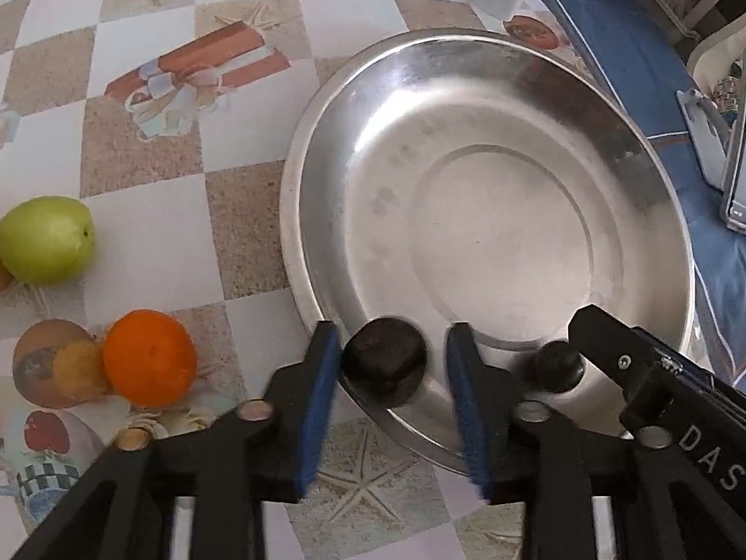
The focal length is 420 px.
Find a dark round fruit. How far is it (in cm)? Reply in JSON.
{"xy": [382, 362], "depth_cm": 10.8}
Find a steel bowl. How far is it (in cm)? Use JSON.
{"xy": [461, 179], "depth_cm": 21.8}
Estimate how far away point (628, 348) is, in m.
0.126
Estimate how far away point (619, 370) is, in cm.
12.4
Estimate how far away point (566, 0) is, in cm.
33.2
